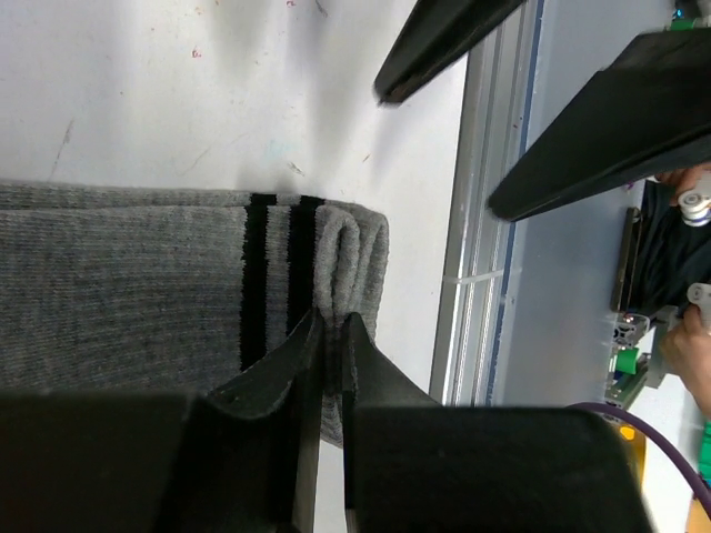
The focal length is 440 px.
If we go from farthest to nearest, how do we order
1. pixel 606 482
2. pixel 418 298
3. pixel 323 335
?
pixel 418 298
pixel 323 335
pixel 606 482

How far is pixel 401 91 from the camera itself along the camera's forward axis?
0.357 feet

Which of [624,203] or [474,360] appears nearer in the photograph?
[474,360]

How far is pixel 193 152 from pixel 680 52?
0.468 feet

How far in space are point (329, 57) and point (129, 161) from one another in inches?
3.40

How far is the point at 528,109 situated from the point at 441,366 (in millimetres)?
186

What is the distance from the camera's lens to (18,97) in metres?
0.097

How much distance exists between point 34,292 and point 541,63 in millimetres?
323

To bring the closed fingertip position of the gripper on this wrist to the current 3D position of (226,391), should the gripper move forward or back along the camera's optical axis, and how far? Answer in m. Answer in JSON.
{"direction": "back", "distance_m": 0.071}

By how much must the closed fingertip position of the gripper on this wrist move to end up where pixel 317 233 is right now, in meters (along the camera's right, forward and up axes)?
(-0.006, -0.008, 0.029)

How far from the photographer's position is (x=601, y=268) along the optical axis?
1.724 ft

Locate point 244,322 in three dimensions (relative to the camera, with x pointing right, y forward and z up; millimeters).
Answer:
(-36, 144, -18)

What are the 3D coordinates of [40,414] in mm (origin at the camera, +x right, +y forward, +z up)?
(-24, 33, -11)

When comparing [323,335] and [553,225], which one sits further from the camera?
[553,225]

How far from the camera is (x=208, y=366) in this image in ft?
0.448

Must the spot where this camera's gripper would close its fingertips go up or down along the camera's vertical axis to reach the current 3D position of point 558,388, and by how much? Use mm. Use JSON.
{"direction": "down", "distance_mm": 108}

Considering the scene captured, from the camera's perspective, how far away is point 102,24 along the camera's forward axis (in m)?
0.107

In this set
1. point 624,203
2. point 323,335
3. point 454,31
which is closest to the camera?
point 454,31

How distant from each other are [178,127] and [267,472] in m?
0.105

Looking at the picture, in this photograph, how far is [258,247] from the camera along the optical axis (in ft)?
0.470

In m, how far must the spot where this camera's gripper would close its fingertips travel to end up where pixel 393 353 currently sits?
0.084

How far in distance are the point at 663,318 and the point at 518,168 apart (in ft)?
2.832

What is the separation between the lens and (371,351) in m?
0.105

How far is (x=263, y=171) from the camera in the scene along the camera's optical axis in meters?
0.150

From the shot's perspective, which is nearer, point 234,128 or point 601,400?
point 234,128

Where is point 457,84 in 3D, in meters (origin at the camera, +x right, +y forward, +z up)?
(0.056, 0.233, 0.099)

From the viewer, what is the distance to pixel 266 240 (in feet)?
0.477
